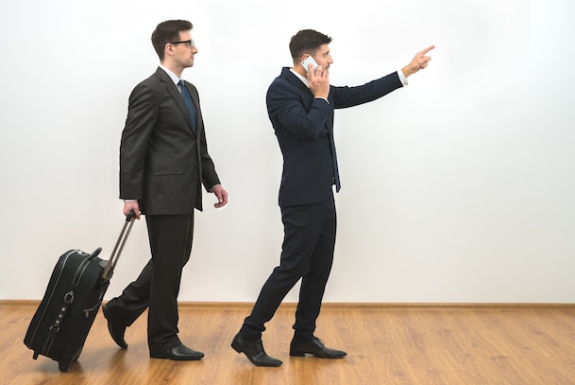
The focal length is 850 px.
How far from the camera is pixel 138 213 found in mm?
3429

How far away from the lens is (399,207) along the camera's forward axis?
14.9ft

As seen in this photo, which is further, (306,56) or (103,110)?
(103,110)

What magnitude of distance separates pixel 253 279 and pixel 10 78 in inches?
66.4

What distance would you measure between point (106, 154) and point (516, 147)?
2.19 metres

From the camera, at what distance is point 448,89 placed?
4.46 metres

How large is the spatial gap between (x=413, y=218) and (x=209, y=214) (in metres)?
1.10

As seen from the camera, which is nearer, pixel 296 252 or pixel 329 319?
pixel 296 252

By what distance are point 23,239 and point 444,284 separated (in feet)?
7.52

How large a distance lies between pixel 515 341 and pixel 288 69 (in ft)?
5.27

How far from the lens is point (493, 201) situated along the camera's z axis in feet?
14.8

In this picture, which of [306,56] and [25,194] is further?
[25,194]

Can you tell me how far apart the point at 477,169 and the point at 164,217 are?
1.84m

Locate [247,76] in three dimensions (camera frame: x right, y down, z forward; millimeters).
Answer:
(-210, -615, 4476)

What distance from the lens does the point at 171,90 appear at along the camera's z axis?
11.5ft

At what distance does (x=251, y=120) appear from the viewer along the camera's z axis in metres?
4.49

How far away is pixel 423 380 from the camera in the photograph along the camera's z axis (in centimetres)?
323

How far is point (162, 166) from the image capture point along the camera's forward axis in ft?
11.4

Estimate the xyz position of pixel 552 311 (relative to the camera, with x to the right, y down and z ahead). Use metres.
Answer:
(1.40, 0.63, 4.48)

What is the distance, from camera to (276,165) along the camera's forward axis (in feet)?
14.8

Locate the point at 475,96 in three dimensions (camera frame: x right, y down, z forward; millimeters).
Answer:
(994, -504, 4470)
